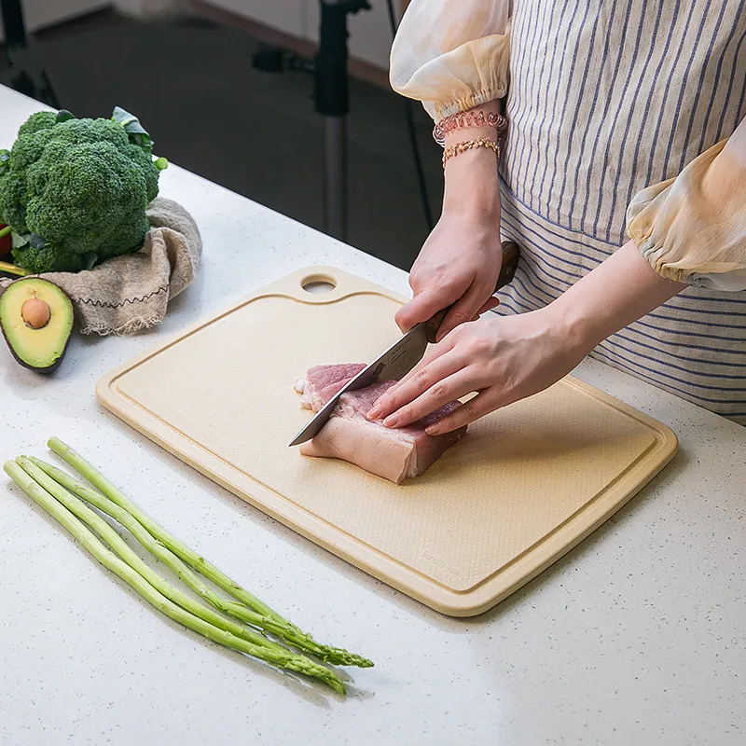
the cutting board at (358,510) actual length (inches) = 16.7
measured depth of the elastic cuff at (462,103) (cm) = 139.4
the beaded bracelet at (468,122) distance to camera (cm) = 139.3
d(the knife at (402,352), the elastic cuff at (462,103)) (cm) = 26.1
